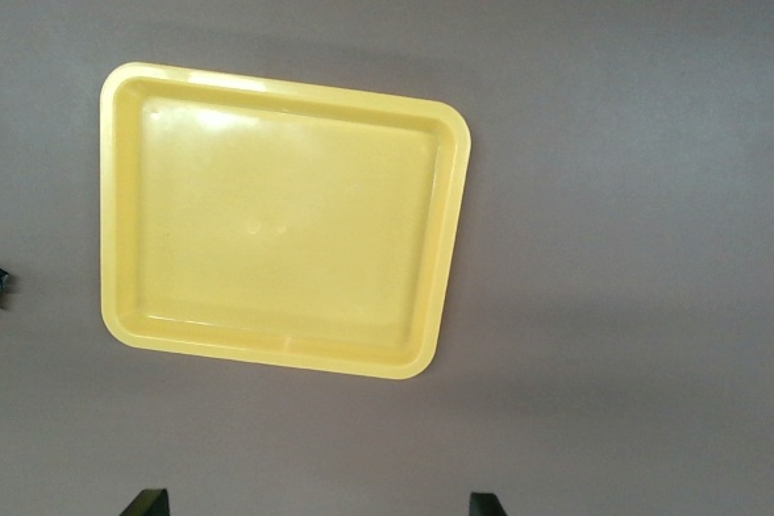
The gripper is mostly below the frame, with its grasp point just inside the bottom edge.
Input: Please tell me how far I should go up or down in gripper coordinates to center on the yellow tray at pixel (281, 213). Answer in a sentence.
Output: The up/down move of the end effector in its own frame that lines it up with the yellow tray at pixel (281, 213) is 4.8 inches up.
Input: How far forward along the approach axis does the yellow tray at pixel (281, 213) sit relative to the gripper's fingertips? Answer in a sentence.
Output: The fingertips would draw even with the yellow tray at pixel (281, 213) after a forward move of 14.1 inches.
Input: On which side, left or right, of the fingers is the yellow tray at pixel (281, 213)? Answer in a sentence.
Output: Aligning the TCP with the yellow tray at pixel (281, 213) requires a shift to the left.
